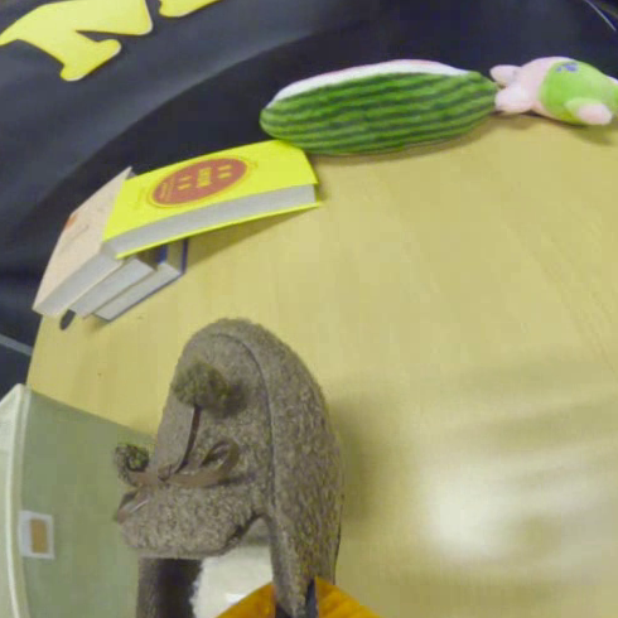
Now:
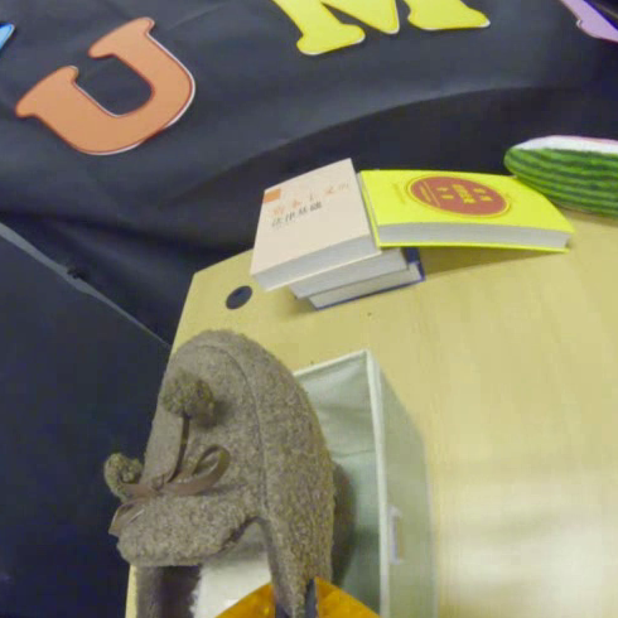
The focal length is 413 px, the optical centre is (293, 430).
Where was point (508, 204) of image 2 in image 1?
[247, 174]
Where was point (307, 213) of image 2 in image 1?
[81, 235]
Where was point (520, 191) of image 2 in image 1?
[273, 153]
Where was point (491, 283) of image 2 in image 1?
[237, 262]
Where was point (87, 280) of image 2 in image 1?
out of view
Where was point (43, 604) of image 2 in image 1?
out of view
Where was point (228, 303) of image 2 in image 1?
[61, 325]
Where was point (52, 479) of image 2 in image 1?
out of view
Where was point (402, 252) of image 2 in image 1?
[141, 257]
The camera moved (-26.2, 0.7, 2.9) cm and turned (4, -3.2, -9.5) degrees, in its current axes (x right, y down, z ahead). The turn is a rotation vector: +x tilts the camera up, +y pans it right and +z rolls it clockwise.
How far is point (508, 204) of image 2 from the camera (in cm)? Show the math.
In image 1: (247, 174)
Lens distortion: too large to triangulate
Estimated depth: about 41.6 cm
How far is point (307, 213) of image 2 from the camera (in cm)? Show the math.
In image 1: (81, 235)
Lens distortion: too large to triangulate
Estimated depth: about 51.4 cm
